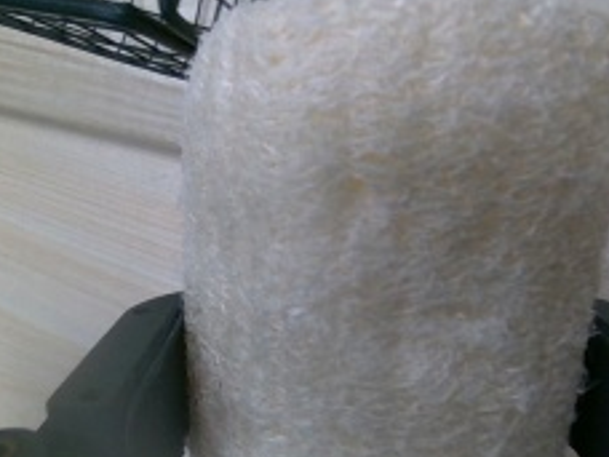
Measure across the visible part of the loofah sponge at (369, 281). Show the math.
True span ≈ 5.1 cm
Edges: (189, 248), (588, 322)
Apparent span = √((588 - 189)² + (322 - 248)²) = 406 px
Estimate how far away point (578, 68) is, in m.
0.061
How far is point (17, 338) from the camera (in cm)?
21.6
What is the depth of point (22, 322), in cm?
21.5
